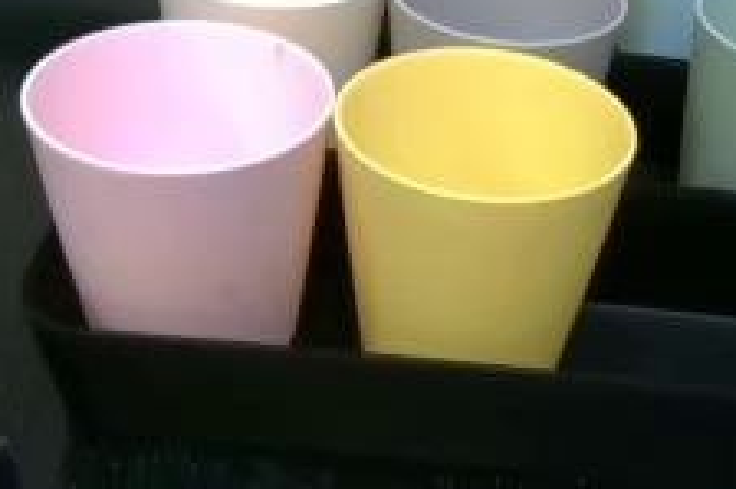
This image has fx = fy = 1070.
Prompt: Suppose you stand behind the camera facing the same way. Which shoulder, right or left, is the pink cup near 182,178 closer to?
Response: left

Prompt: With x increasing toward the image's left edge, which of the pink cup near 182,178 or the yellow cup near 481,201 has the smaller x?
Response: the yellow cup

